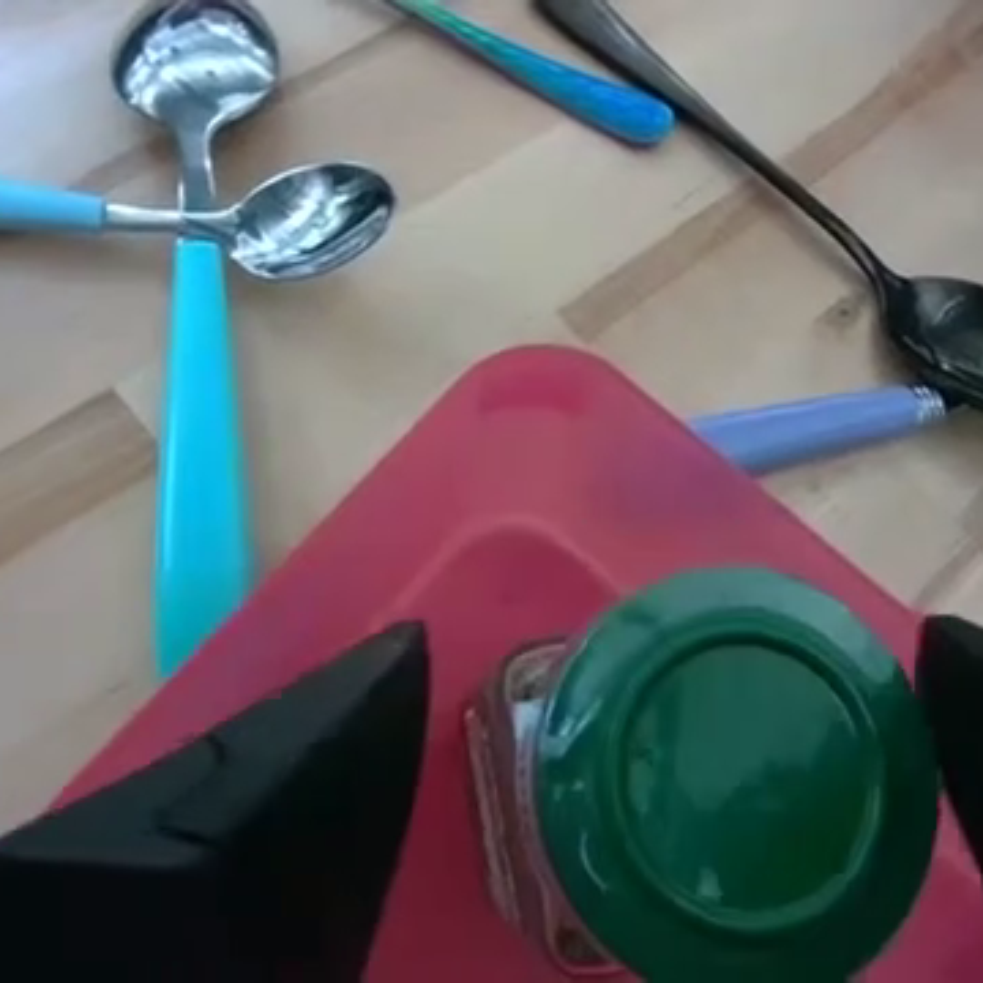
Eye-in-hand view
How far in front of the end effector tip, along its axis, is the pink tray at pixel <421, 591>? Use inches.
3.1 inches
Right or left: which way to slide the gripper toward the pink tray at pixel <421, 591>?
left
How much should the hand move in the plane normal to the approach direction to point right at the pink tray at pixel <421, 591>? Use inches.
1.9 inches to the left; 1.2 inches down
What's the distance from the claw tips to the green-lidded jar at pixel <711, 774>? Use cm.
2.4 centimetres
